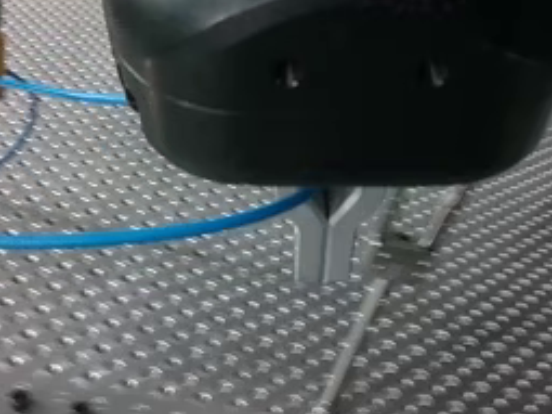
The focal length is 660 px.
What's the depth to the thin post at 353,341?

Around 337 mm.

Tell me: pixel 61,59 or pixel 33,256, which is nearer the camera?

Pixel 33,256.

How far is the thin post at 353,341 away from pixel 440,367?

Around 107 mm.

i need the depth for pixel 440,367

Around 416 mm.

